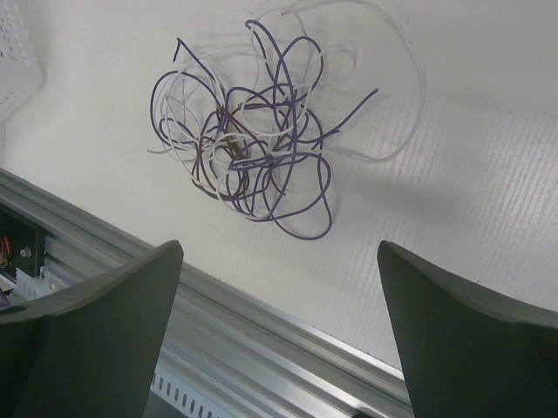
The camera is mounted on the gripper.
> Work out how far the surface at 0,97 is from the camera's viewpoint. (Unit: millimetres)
That's 360mm.
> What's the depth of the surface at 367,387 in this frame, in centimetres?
It's roughly 26.9cm from the lens.
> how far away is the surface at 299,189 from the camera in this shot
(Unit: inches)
The camera is 10.5in from the surface at 299,189.
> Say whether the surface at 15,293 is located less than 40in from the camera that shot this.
yes
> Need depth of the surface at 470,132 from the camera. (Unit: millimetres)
Estimated at 210mm.
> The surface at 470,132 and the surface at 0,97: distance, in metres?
0.449m
